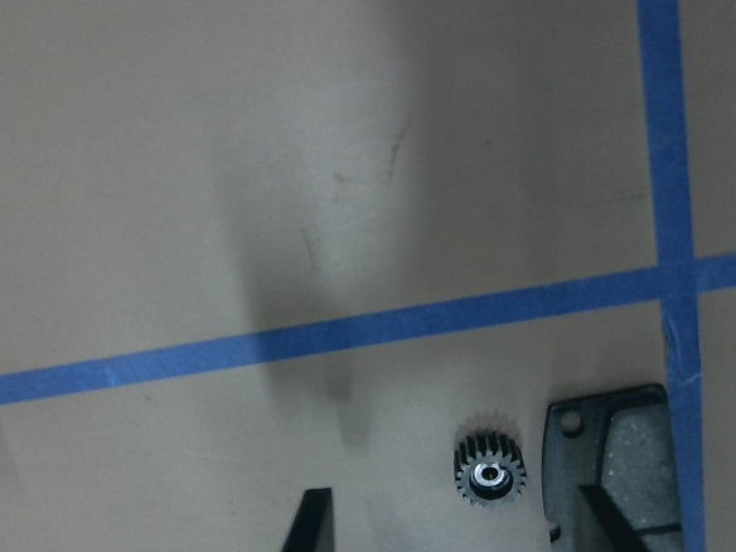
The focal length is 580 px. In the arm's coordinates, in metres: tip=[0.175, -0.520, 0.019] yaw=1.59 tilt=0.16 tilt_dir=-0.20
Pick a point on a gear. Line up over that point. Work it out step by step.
Gear: pixel (488, 463)
Where the gripper would land: (449, 472)
Gap right in the picture ~ 0.012 m
Gap up in the picture ~ 0.005 m
Picture right, in the arm's axes = (cos(yaw), sin(yaw)) = (cos(1.59), sin(1.59)) = (-0.019, 1.000)
Picture up, in the arm's axes = (-sin(yaw), cos(yaw)) = (-1.000, -0.019)
Move = gap right * picture right + gap up * picture up = 0.012 * (-0.019, 1.000) + 0.005 * (-1.000, -0.019) = (-0.005, 0.012) m
New position = tip + move = (0.175, -0.520) + (-0.005, 0.012) = (0.170, -0.508) m
Distance to move = sqrt((-0.005)**2 + 0.012**2) = 0.013 m
Already lined up (within 0.02 m)? 0.013 < 0.02, so yes
